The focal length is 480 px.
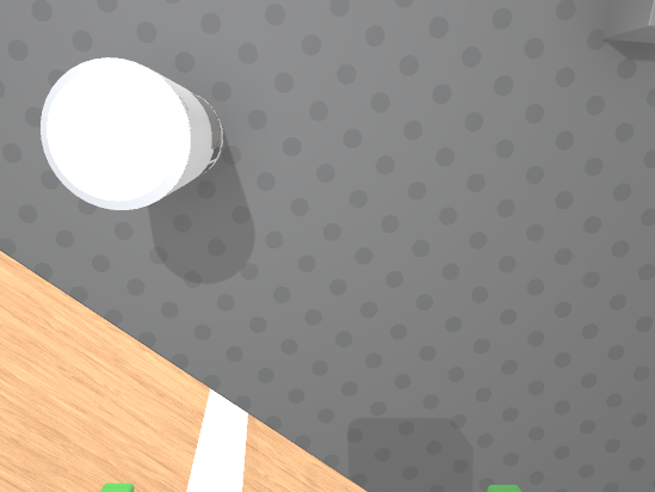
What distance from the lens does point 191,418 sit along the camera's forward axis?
1187 millimetres

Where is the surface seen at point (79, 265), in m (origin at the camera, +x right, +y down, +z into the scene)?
(-0.163, 0.013, 0.302)

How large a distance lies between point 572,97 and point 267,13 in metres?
0.194

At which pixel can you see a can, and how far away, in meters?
(127, 134), 0.163 meters

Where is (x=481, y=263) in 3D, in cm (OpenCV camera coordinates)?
(10.2, 1.2, 33.5)

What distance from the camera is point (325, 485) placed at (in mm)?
1275

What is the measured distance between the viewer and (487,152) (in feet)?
1.043

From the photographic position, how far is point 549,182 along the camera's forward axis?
327mm

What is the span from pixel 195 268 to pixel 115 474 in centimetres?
115.8

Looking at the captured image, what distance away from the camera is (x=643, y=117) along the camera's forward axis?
1.067 feet

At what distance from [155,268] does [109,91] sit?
0.168 meters

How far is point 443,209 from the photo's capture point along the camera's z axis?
1.060 feet

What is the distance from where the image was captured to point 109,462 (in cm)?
118.9

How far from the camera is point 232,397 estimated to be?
335 millimetres

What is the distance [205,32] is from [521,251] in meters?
0.246
